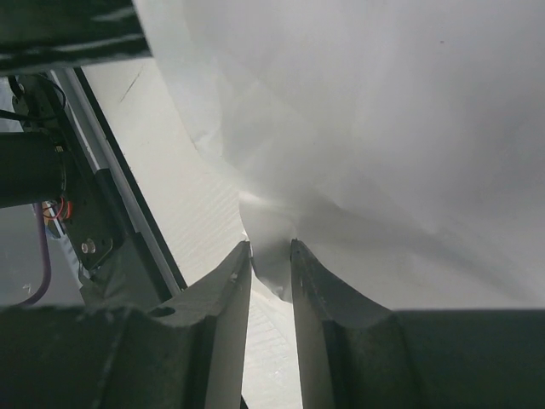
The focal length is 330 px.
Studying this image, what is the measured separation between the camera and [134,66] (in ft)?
0.765

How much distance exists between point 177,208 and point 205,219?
29mm

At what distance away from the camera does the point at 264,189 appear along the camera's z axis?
183 millimetres

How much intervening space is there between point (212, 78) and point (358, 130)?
0.094m

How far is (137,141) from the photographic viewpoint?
248 millimetres

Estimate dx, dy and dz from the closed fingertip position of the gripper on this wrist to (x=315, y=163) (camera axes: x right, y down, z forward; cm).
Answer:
(2.2, -4.0, 1.3)

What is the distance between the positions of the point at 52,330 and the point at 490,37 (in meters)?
0.147

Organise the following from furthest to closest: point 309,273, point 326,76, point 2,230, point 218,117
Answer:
point 2,230, point 218,117, point 326,76, point 309,273

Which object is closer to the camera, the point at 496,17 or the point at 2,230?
the point at 496,17

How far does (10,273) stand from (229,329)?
53.8 cm

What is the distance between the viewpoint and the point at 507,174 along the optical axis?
0.394 feet

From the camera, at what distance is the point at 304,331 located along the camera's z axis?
95 mm

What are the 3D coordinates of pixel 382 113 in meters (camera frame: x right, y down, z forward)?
(0.046, -0.040, 0.138)

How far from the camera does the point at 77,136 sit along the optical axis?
0.293 metres

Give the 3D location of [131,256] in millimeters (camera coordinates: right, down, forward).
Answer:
(-119, 40, 277)

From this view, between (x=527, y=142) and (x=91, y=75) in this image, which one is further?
(x=91, y=75)

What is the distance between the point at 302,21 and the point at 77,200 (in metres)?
0.251

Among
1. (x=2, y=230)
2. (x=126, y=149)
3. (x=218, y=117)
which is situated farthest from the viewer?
(x=2, y=230)

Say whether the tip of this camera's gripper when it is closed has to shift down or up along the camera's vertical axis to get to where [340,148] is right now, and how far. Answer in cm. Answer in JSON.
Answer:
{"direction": "up", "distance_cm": 4.5}

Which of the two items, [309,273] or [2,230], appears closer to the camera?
[309,273]

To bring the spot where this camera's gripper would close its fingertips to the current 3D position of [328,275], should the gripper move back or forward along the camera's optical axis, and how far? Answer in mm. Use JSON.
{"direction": "back", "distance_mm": 49}

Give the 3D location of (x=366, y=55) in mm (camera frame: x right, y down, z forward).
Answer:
(39, -64, 138)

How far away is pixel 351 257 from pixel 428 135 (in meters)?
0.065

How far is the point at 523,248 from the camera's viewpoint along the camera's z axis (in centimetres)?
12.1

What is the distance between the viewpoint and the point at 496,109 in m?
0.118

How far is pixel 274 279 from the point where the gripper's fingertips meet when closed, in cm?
1.6

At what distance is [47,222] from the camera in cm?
35.4
